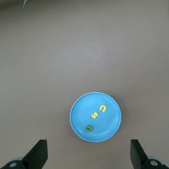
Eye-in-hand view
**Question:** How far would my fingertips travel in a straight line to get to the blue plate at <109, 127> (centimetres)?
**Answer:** 41.5

